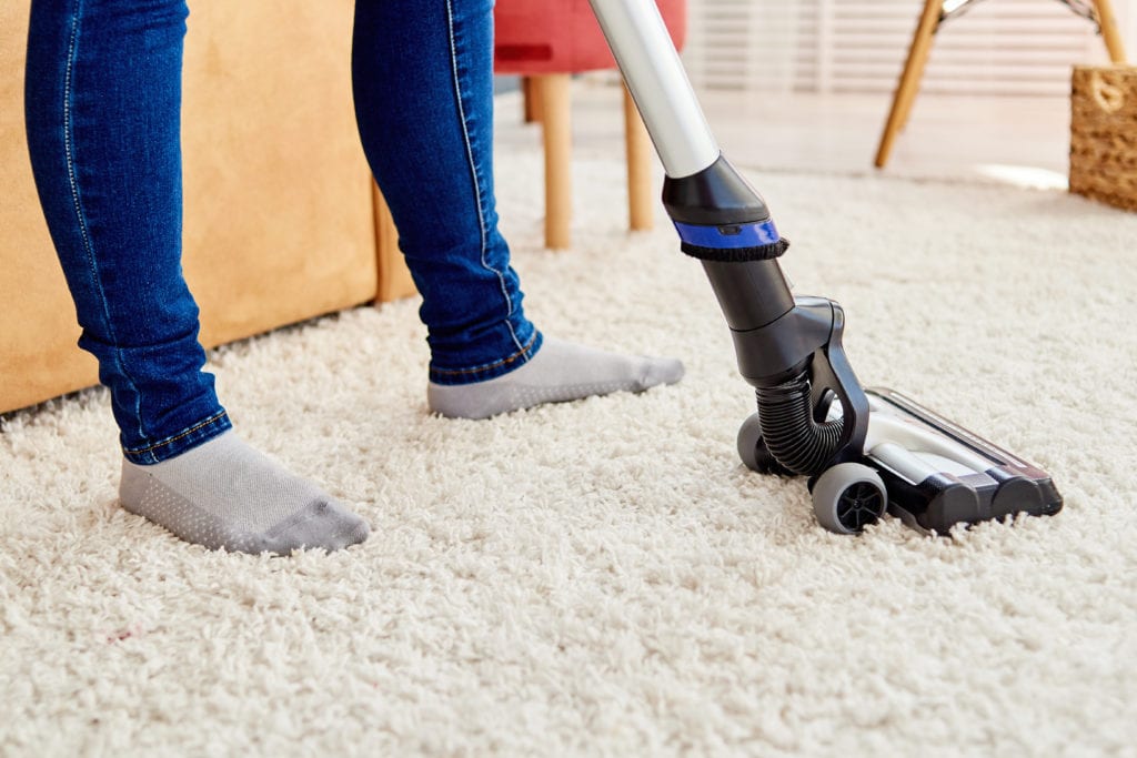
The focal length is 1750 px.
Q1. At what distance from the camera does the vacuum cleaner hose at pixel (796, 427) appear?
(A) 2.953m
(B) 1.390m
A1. B

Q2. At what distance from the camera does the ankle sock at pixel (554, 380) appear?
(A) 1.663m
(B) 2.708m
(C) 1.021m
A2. A

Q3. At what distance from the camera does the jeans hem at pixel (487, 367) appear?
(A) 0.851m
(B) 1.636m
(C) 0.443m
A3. B

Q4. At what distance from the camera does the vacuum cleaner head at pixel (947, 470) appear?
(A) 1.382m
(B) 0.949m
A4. A

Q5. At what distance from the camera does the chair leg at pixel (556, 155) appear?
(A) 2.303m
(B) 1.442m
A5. A

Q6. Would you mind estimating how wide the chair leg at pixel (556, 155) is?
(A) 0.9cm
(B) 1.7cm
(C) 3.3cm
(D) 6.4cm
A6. C

